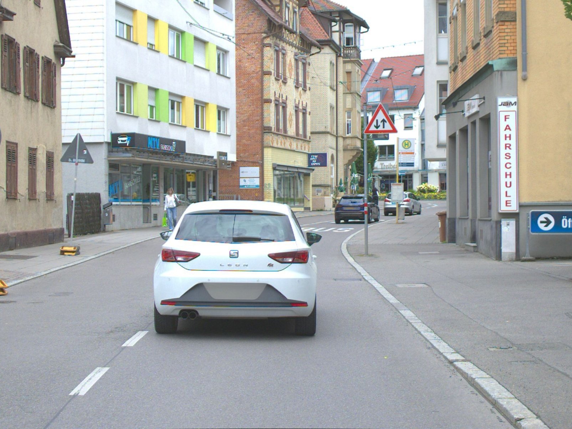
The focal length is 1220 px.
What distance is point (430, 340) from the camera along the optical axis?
13.2m

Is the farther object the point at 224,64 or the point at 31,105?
the point at 224,64

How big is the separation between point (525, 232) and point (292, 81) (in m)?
49.0

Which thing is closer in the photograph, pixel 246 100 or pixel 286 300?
pixel 286 300

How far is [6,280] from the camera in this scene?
2134 cm

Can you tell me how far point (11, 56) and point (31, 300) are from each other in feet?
45.3

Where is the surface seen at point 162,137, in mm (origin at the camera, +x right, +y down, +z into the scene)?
(-4986, -3100, 49384)

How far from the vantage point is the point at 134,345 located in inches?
482

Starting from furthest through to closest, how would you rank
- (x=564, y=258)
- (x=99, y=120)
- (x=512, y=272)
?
(x=99, y=120)
(x=564, y=258)
(x=512, y=272)

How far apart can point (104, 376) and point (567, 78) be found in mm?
18622

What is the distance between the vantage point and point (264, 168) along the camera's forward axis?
72.4 m

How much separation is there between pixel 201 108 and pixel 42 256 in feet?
97.3

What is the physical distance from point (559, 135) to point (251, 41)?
47.2 m

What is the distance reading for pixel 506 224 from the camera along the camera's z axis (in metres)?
26.8

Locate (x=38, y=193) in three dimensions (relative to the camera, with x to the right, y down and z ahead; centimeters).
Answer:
(-671, -56, 3316)

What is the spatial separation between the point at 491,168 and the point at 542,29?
161 inches

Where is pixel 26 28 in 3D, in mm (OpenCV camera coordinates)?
(-6797, -4825, 31915)

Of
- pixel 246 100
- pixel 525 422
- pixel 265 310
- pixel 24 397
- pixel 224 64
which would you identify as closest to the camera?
pixel 525 422

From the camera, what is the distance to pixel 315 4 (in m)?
79.0

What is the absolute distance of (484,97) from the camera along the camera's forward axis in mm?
30488

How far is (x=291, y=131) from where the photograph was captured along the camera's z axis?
74.2m

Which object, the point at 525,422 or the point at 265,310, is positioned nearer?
the point at 525,422

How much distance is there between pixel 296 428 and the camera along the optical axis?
26.7 ft
